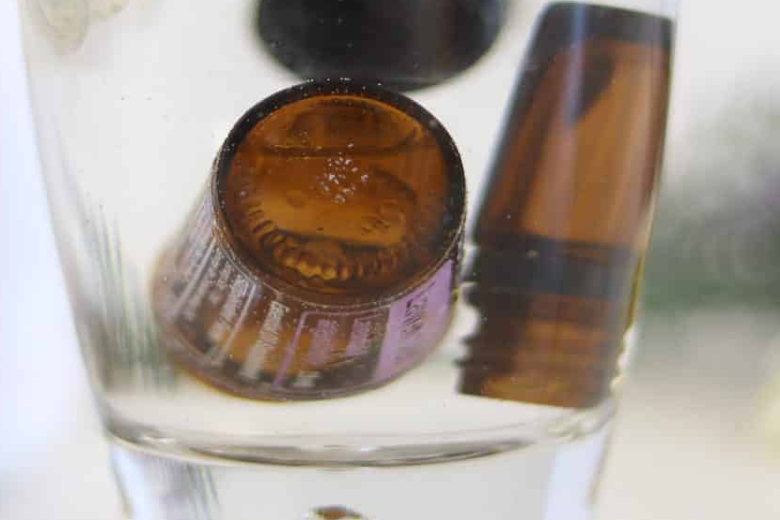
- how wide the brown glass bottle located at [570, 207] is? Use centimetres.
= 2.0
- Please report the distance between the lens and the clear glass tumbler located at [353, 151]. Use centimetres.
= 30.7
